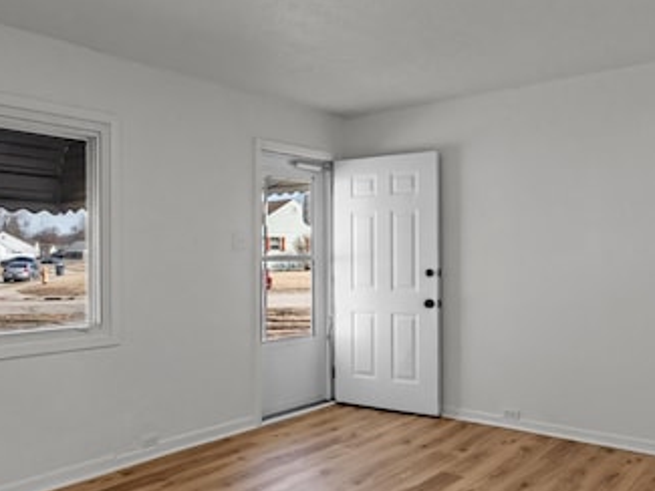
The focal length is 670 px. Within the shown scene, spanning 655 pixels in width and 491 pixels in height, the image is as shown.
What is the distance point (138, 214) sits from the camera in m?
4.02

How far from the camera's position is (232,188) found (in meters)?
4.64

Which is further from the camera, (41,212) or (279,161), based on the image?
(279,161)

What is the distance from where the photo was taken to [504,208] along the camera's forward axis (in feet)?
15.8

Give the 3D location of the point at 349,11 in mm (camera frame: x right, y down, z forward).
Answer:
(106, -1141, 3270)

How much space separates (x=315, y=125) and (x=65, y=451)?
308 cm

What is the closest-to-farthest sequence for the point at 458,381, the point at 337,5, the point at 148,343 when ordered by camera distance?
the point at 337,5, the point at 148,343, the point at 458,381

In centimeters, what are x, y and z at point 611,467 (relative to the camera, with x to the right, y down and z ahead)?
(165, 129, 388)

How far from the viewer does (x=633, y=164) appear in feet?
14.0

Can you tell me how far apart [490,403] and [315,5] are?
3097 mm

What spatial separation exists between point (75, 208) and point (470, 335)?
290 centimetres

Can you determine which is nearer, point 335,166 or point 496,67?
point 496,67

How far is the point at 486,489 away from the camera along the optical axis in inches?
139

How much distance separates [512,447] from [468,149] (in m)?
2.14

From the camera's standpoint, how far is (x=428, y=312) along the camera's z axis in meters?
5.07

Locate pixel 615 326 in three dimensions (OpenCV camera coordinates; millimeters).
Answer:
(1843, 525, 4300)

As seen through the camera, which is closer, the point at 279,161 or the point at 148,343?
the point at 148,343

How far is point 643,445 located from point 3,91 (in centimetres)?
424

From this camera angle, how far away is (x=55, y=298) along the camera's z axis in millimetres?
3761

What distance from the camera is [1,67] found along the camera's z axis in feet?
11.1

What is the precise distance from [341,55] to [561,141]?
1.67 meters

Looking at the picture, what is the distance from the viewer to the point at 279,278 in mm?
5264

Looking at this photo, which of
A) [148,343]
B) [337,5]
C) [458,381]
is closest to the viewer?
[337,5]
